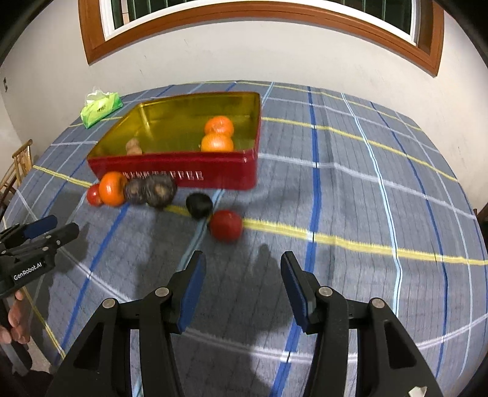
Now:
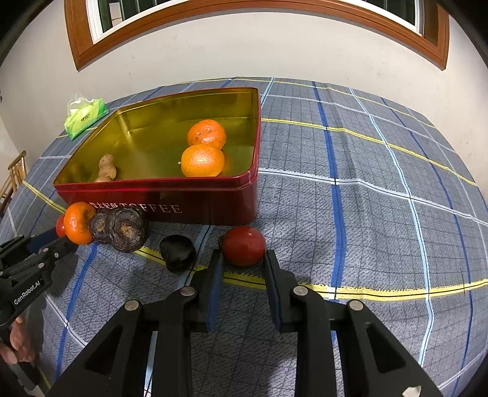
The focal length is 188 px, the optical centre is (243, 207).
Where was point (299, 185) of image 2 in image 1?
[288, 166]
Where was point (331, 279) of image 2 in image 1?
[309, 227]
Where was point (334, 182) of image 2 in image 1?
[315, 165]
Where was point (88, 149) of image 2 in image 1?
[115, 134]
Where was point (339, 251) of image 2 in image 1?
[316, 209]
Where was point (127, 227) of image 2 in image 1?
[160, 188]
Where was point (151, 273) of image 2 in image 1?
[176, 222]
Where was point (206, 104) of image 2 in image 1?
[217, 104]
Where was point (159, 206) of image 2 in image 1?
[186, 172]
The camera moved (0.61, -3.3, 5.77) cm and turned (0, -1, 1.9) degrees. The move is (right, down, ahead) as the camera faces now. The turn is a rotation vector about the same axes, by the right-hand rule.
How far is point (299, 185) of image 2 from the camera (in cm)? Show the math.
In image 1: (288, 166)
Lens distortion: small
With the camera's turn undone = (288, 166) rotated by (0, 1, -1.9) degrees = (290, 164)
Disparity in y = 164 - 185 = -21 px
Pixels from centre = 164 - 207 = -43 px
Depth = (focal length · move down - pixels from centre · move ahead) / disparity = (188 · (-3.3) - (-43) · 5.77) / (-21) = (-620.4 - (-248.11)) / (-21) = -372.29 / (-21) = 17.7 cm
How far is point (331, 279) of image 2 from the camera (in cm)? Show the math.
In image 1: (309, 227)
Lens distortion: too large to triangulate
Depth by eye ≈ 11.4 cm
